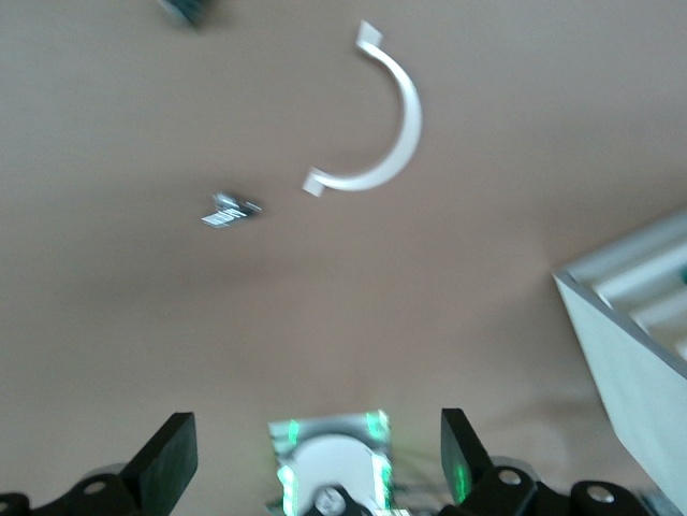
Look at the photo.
What distance separates the spot at pixel (x=571, y=479) from the camera? Reply in plain English. I'd say 0.755 metres.
camera to the spot at pixel (x=611, y=410) distance pls
Reply in plain English. Around 0.651 metres.
Please report the distance between the lens and the spot at pixel (x=90, y=238). Reply in plain English. It's 0.534 metres away.
